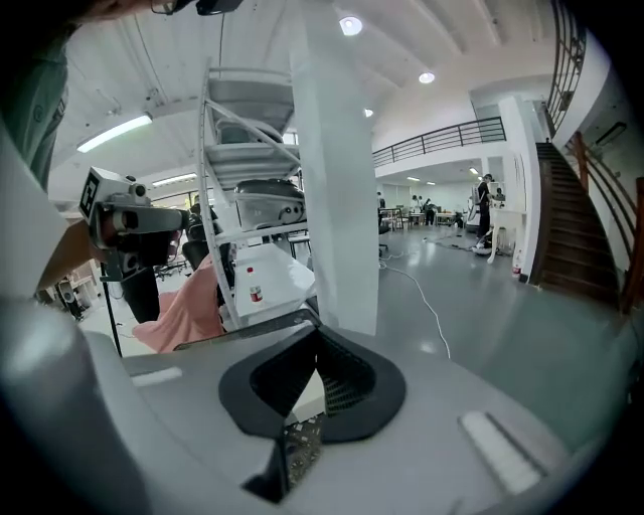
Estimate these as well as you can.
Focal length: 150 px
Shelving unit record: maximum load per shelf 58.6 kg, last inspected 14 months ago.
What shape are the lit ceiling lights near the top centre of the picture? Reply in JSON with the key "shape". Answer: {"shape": "round"}
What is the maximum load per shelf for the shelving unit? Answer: 58.6 kg
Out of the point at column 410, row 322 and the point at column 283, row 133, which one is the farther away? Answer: Of the two, the point at column 410, row 322 and the point at column 283, row 133, the farther is the point at column 283, row 133.
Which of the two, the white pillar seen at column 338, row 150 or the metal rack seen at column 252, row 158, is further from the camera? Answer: Comparing the metal rack seen at column 252, row 158 and the white pillar seen at column 338, row 150, the more distant object is the metal rack.
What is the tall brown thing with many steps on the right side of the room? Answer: It is a staircase leading up to an upper level.
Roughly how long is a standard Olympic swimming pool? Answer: An Olympic swimming pool is 50 metres long.
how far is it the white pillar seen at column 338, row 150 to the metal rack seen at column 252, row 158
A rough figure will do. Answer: Between the white pillar seen at column 338, row 150 and the metal rack seen at column 252, row 158, the distance is 541 millimeters.
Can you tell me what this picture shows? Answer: A wide fisheye view of a bright, open indoor workspace with a grey floor, shelving, a big pillar, people in the background and a balcony above, with a black gripper-like part up close.
